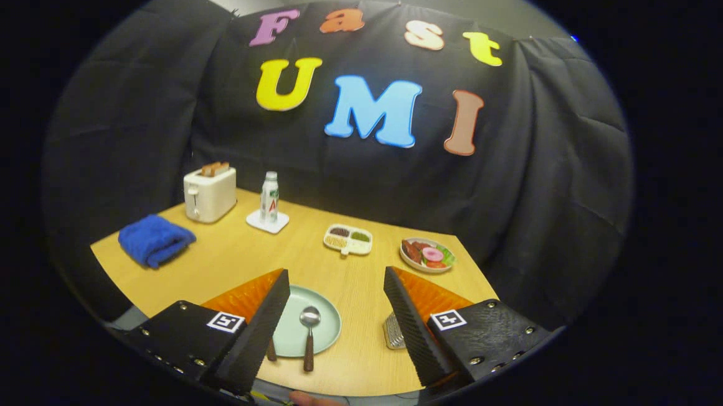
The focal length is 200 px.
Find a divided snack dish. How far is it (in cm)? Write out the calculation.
Location: (349, 239)
Endpoints: (323, 234), (372, 246)
Span in the image = sqrt((372 - 323)^2 + (246 - 234)^2) = 50 px
Physical span: about 16.6 cm
Distance from the camera = focal length * physical span / span in the image = 200 * 16.6 / 50 = 66.4 cm
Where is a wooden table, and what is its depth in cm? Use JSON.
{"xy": [229, 257], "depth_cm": 47.1}
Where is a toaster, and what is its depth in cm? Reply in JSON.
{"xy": [210, 194], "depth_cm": 58.3}
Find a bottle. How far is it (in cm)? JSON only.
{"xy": [269, 197], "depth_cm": 65.9}
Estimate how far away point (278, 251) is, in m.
0.550
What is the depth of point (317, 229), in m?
0.732
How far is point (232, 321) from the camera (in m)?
0.061
